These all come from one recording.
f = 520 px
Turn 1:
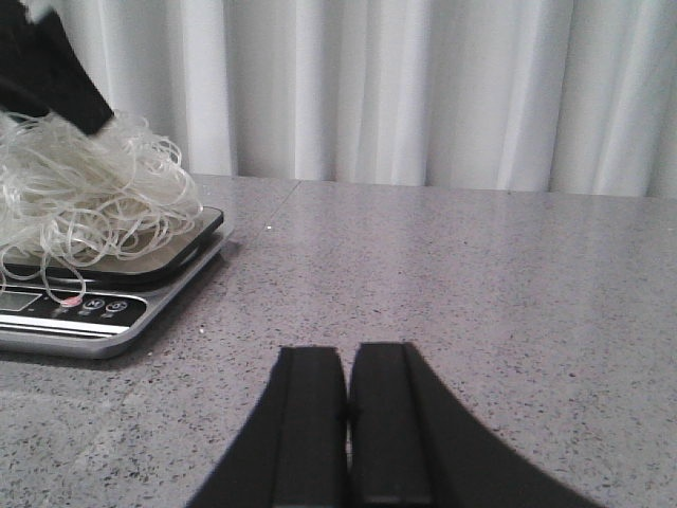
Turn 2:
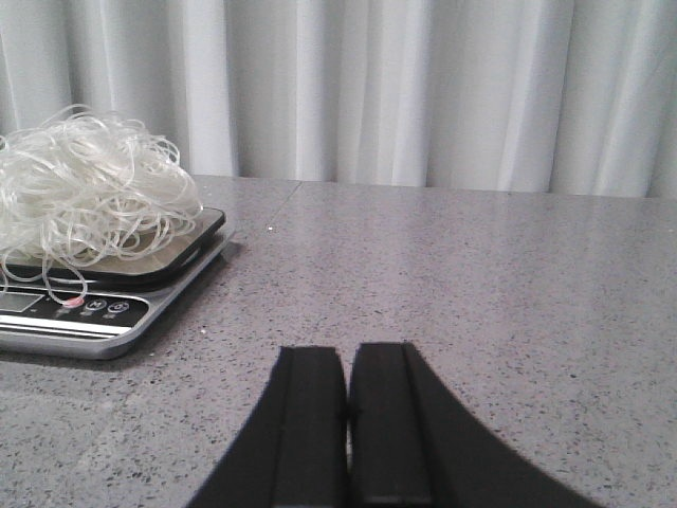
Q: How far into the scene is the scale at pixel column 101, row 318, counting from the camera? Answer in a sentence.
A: In camera coordinates, the scale at pixel column 101, row 318 has a depth of 31.4 centimeters.
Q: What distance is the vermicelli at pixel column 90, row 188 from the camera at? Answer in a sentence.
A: The z-distance from the camera to the vermicelli at pixel column 90, row 188 is 35.2 centimeters.
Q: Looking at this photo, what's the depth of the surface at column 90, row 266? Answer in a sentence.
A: The distance between the lens and the surface at column 90, row 266 is 35.4 centimeters.
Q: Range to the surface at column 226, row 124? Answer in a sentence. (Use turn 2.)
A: From the lens, the surface at column 226, row 124 is about 71.9 centimeters away.
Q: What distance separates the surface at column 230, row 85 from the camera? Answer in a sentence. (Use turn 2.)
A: The distance between the lens and the surface at column 230, row 85 is 70.3 centimeters.
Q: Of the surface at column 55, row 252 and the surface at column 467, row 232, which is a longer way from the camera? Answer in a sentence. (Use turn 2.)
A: Comparing how far the surface at column 55, row 252 and the surface at column 467, row 232 are from the camera, the farther is the surface at column 467, row 232.
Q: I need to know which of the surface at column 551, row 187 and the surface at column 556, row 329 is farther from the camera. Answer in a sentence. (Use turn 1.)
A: Of the two, the surface at column 551, row 187 and the surface at column 556, row 329, the farther is the surface at column 551, row 187.
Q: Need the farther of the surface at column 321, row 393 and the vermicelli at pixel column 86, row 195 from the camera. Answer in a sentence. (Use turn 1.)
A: Between the surface at column 321, row 393 and the vermicelli at pixel column 86, row 195, the object deeper in the scene is the vermicelli at pixel column 86, row 195.
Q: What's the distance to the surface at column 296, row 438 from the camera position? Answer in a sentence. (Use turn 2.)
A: Measured from the camera, the surface at column 296, row 438 is 7.6 centimeters away.
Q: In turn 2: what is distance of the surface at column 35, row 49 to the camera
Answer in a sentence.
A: Looking through the camera, the surface at column 35, row 49 is about 71.2 centimeters away.
